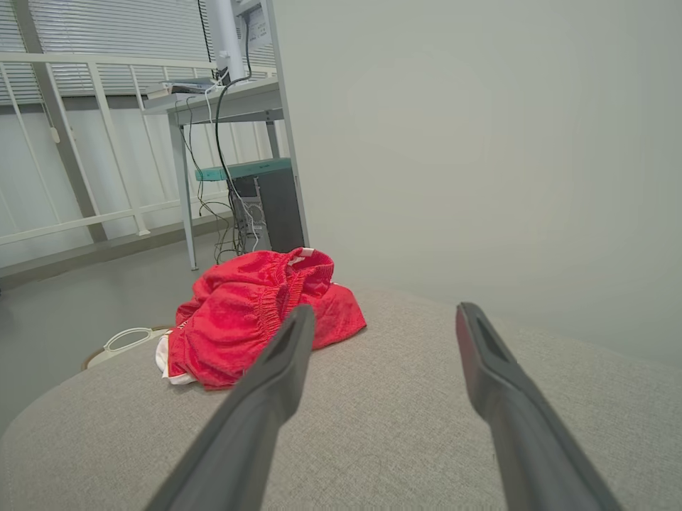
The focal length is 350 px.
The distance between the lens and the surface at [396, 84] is 71.4 cm.
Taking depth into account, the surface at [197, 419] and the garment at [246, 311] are 10.7 cm apart.
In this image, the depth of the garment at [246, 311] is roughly 36.1 cm.
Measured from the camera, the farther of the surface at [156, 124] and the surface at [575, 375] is the surface at [156, 124].
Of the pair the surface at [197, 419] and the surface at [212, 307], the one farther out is the surface at [212, 307].
